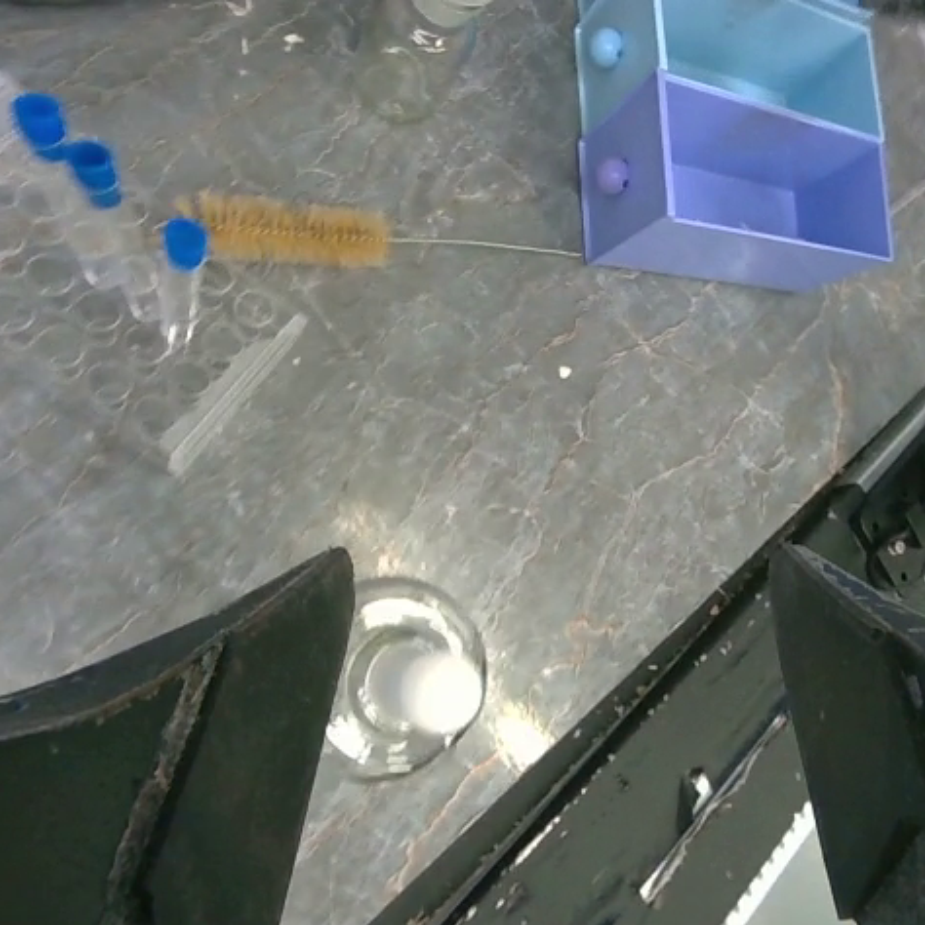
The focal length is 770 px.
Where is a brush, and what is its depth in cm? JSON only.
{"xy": [248, 225], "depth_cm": 31.4}
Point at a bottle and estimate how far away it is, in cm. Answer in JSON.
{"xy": [416, 40], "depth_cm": 33.1}
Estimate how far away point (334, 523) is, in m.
0.34
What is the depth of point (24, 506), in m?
0.28
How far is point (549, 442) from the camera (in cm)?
39.4
